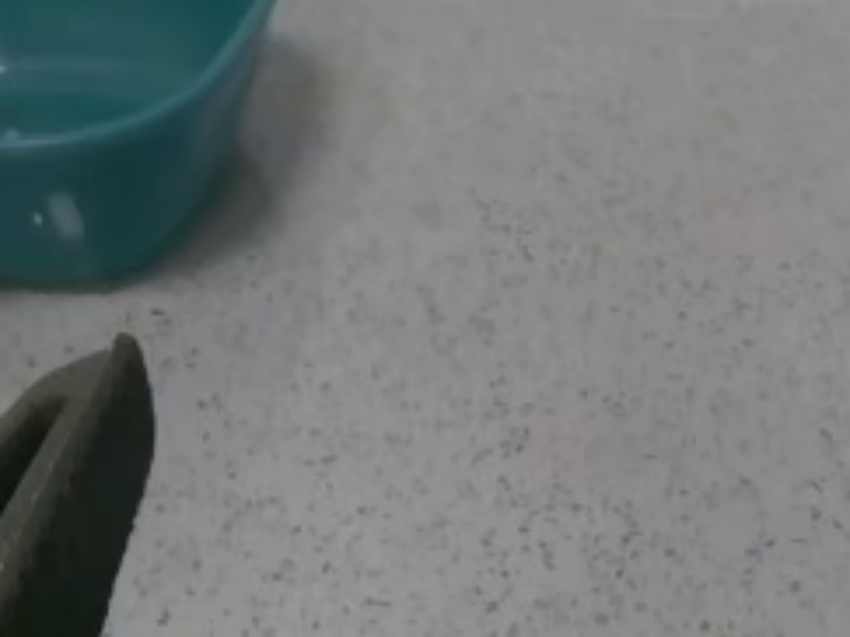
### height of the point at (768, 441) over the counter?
About 0 mm

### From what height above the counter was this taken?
About 258 mm

